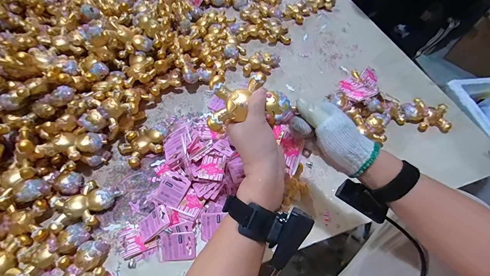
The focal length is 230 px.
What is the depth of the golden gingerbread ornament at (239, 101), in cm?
31.4
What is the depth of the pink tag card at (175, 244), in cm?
41.7
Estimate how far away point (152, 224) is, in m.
0.423
